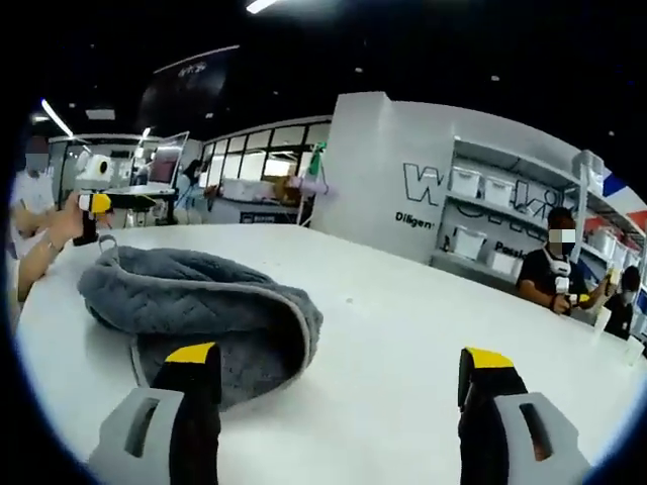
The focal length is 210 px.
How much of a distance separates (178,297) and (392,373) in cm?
23.2

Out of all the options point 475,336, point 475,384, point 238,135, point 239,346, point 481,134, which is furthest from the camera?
point 238,135

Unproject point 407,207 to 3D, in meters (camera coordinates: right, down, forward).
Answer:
(0.886, -0.559, 2.498)

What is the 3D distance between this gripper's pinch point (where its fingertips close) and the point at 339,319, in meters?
0.198

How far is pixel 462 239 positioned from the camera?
1.801m

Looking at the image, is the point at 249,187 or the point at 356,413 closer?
the point at 356,413

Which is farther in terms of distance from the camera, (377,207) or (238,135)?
(238,135)

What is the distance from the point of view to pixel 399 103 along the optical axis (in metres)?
2.328

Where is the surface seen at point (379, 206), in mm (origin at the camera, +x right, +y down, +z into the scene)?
(558, -591, 2654)

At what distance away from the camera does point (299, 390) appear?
0.556 ft

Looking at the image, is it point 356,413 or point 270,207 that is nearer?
point 356,413

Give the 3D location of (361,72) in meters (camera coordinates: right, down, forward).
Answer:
(0.308, -2.185, 1.889)

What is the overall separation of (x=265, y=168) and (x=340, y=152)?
8.279ft

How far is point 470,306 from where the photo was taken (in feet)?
1.555

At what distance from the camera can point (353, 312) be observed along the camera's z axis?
350 mm

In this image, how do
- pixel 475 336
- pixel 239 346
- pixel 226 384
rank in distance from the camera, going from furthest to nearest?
1. pixel 475 336
2. pixel 239 346
3. pixel 226 384

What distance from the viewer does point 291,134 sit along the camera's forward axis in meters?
4.032

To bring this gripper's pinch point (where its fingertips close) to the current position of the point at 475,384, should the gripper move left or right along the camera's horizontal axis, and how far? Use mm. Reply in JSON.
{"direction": "right", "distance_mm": 49}

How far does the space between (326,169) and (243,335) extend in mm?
2973

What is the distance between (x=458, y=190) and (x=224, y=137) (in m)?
6.486

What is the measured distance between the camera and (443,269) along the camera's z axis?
2.279 m

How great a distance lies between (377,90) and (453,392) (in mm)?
3219

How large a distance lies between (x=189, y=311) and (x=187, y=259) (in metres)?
0.091

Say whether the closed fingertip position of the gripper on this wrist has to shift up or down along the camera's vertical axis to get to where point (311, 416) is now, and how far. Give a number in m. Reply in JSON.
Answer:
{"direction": "down", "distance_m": 0.084}

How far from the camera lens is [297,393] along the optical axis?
16.5cm

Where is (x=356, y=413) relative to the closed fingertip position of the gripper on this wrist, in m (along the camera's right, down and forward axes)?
(0.007, 0.089, 0.025)

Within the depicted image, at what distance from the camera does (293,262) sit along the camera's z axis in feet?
1.813
